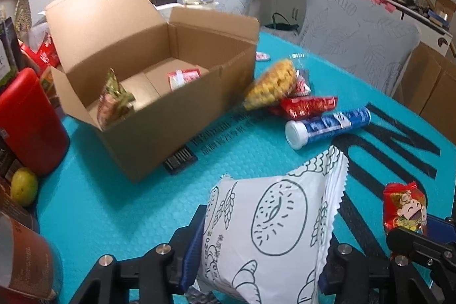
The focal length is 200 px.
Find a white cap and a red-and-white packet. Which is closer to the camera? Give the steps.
White cap: pixel (297, 134), depth: about 22.9 cm
Red-and-white packet: pixel (183, 77), depth: about 32.1 cm
Comparison: 22.9 < 32.1
Closer to the camera: white cap
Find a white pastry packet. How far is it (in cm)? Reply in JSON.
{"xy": [269, 247], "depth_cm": 6.7}
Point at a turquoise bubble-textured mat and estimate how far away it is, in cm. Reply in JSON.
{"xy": [120, 214], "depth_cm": 17.9}
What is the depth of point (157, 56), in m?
0.363
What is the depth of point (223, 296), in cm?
14.1
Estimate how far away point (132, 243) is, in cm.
16.2
